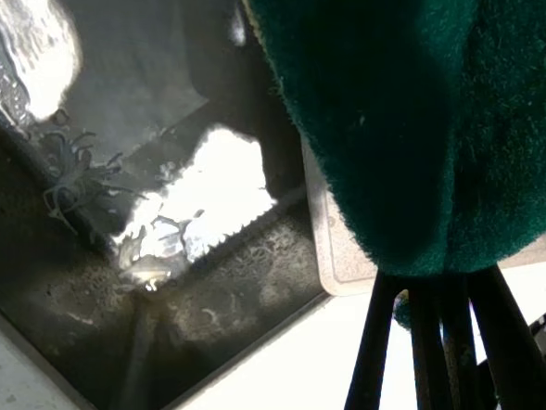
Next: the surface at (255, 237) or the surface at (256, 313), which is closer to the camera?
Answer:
The surface at (256, 313)
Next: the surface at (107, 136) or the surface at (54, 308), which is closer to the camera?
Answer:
The surface at (54, 308)
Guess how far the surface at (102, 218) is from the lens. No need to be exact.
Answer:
541 mm
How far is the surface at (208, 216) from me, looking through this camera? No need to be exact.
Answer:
557 mm
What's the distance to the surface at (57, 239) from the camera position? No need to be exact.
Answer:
488 mm
